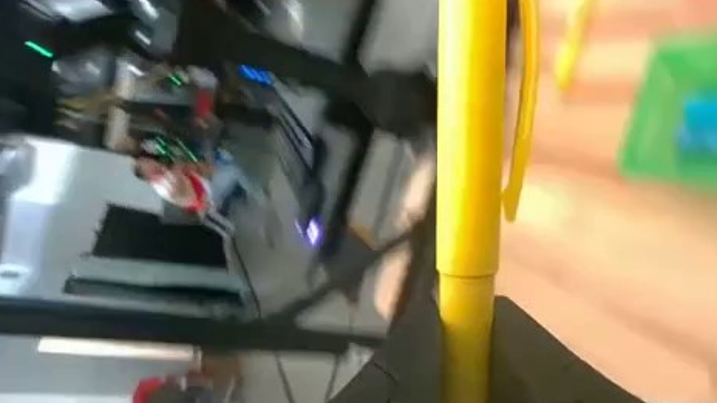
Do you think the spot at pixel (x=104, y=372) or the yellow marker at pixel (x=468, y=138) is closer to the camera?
the yellow marker at pixel (x=468, y=138)
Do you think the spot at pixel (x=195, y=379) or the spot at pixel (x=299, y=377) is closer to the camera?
the spot at pixel (x=299, y=377)
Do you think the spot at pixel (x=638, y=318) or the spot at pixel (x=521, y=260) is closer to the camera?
the spot at pixel (x=638, y=318)
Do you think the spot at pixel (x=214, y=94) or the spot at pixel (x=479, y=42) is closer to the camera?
the spot at pixel (x=479, y=42)
